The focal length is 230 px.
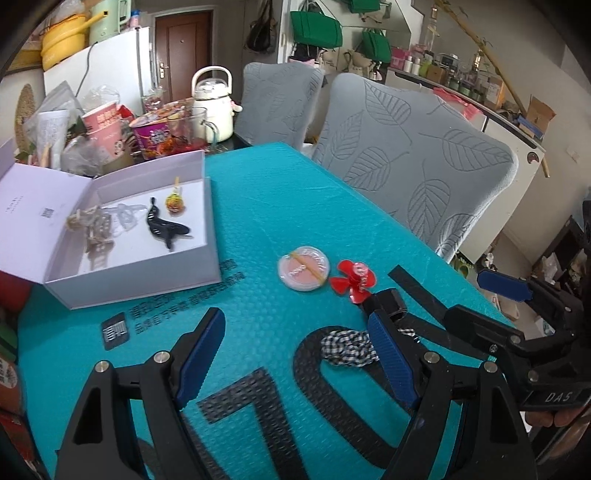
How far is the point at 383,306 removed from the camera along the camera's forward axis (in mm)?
188

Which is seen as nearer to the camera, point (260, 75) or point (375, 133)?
point (375, 133)

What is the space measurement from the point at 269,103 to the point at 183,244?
682 millimetres

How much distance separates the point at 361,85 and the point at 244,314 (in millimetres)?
522

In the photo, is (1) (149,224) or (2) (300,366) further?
(1) (149,224)

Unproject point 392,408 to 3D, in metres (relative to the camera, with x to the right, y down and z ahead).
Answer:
(0.089, 0.145, 0.155)

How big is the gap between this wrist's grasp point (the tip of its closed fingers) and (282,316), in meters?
0.09

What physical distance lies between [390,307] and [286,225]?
0.563 ft

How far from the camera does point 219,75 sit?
259.4cm

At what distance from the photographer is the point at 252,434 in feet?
0.45

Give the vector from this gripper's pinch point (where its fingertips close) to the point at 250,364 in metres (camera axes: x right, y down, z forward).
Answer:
(-0.039, 0.067, 0.049)

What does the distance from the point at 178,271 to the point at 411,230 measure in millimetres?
413

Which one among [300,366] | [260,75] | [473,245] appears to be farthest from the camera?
[473,245]

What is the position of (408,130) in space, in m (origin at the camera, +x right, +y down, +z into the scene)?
(0.240, -0.250, 0.384)

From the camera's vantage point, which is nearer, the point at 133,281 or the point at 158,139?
the point at 133,281

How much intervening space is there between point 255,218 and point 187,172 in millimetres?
159

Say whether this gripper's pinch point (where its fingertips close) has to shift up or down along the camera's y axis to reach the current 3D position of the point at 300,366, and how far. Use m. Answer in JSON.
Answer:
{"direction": "down", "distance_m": 0.068}

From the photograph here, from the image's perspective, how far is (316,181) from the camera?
0.37m

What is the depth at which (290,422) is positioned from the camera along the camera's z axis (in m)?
0.15

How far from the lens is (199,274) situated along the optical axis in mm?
216

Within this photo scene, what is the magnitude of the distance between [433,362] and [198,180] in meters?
0.40

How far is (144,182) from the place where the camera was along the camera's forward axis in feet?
1.04

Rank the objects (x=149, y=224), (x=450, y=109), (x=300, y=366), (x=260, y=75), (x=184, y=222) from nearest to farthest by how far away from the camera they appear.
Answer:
1. (x=300, y=366)
2. (x=149, y=224)
3. (x=184, y=222)
4. (x=450, y=109)
5. (x=260, y=75)

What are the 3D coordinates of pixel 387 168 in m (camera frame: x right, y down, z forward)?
(0.196, -0.170, 0.426)

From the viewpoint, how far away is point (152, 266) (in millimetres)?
184

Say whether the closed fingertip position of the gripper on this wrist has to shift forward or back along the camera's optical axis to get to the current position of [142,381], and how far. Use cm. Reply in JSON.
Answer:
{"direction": "back", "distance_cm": 7.4}

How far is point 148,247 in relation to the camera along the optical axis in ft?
0.83
